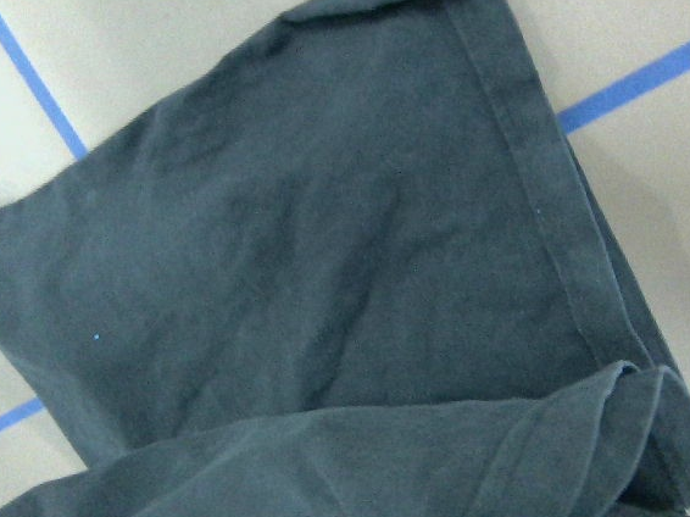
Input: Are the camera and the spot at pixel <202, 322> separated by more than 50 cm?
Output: No.
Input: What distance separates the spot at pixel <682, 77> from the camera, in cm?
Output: ~22.2 cm.
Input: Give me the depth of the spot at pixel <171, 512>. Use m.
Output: ~0.256 m.
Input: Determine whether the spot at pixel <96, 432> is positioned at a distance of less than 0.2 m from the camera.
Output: No.
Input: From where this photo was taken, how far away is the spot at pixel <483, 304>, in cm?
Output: ~26.4 cm.
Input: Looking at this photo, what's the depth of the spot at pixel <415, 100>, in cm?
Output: ~24.7 cm.
